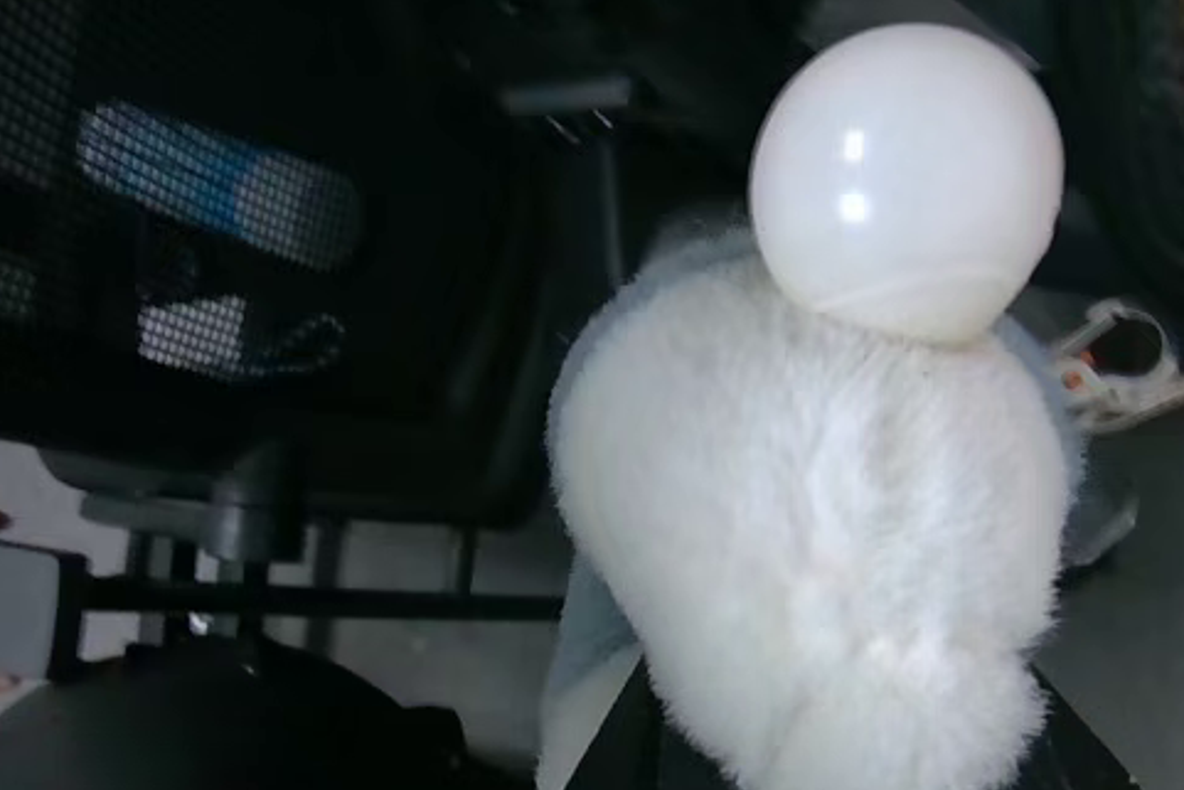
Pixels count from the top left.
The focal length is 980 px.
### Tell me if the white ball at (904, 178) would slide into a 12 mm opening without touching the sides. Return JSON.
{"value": false}

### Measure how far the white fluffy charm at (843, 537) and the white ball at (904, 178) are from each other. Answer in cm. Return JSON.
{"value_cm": 2.4}

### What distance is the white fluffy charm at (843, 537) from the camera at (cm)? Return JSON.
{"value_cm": 6.5}

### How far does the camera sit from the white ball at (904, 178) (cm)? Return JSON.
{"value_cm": 6.5}

